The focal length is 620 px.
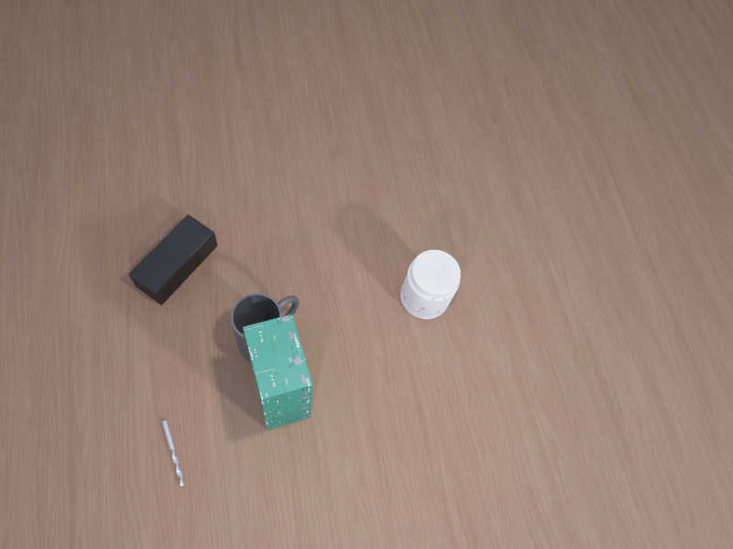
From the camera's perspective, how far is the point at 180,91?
110.7cm

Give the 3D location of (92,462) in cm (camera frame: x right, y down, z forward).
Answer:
(-36.5, 25.2, 82.8)

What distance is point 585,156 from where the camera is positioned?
3.723 feet

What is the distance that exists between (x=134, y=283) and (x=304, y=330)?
0.263 m

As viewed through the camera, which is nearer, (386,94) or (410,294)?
(410,294)

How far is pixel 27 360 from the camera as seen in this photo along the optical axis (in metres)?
0.877

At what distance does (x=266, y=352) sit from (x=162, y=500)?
0.267 m

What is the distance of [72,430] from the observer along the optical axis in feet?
2.766

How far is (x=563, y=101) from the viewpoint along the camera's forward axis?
1.188m

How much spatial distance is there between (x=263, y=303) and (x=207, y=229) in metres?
0.166

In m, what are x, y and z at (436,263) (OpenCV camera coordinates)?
(0.102, -0.017, 0.898)

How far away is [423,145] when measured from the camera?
110.9cm

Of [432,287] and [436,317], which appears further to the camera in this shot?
[436,317]

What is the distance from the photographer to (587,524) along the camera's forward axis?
85.7 cm

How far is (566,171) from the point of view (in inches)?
43.94

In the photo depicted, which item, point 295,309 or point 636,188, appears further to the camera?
point 636,188

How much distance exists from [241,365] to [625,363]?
58.9 centimetres
